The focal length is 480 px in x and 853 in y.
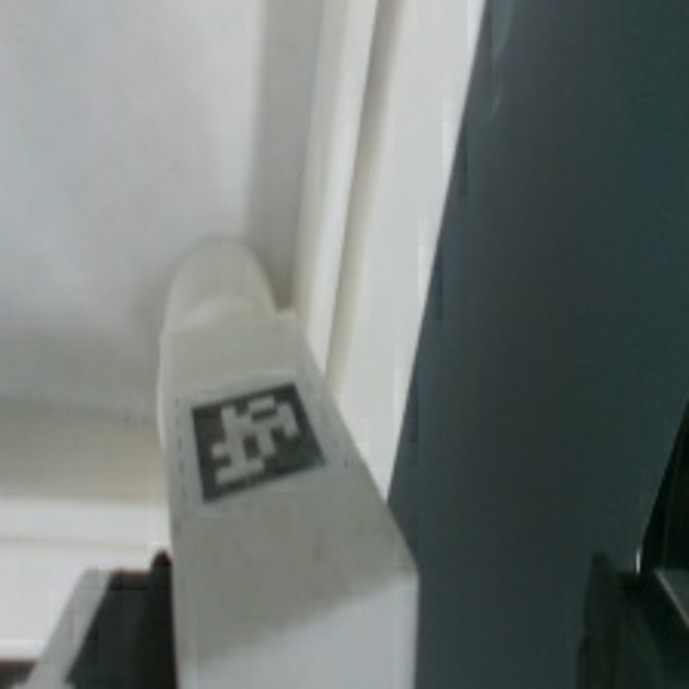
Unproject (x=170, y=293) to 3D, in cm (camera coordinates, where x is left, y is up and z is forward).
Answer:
(5.1, 0.7, 13.9)

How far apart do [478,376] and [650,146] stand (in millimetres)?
81

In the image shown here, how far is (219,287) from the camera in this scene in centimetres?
12.3

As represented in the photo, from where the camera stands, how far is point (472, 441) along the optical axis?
0.624ft

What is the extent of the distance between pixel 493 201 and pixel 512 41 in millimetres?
30

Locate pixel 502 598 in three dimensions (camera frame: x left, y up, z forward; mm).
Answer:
(-68, -64, 215)

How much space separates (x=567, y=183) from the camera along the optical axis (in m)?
0.18

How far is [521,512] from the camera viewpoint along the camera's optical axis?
0.21 m

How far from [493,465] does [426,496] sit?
30mm

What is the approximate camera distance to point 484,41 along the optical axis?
155mm

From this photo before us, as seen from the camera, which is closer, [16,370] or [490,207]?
[16,370]

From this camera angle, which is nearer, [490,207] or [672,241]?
[490,207]

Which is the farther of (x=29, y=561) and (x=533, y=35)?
(x=533, y=35)

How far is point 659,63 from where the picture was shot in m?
0.18

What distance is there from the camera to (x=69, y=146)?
12.7 centimetres

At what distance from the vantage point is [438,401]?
0.18 metres

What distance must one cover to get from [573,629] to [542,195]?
0.13 metres
